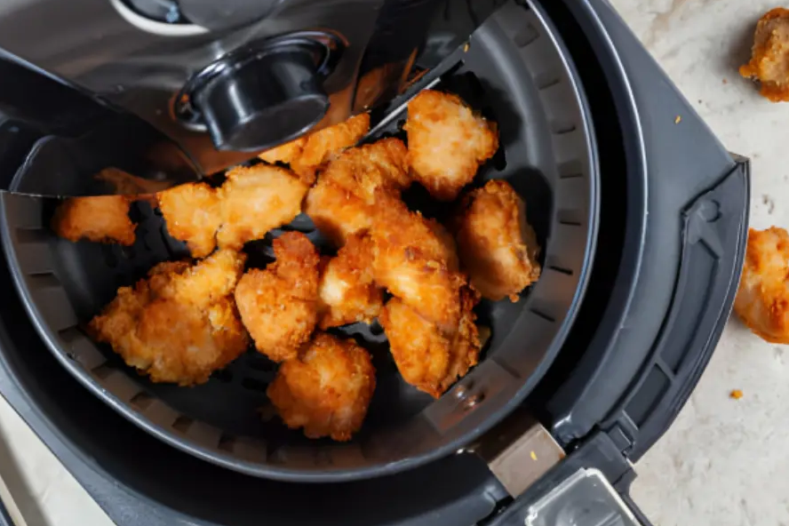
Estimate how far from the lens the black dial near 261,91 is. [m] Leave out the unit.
0.321
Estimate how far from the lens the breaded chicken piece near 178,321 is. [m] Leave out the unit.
0.458
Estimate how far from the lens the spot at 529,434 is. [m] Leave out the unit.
0.406
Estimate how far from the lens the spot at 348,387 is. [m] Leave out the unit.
0.459
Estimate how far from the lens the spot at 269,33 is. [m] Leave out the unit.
0.320
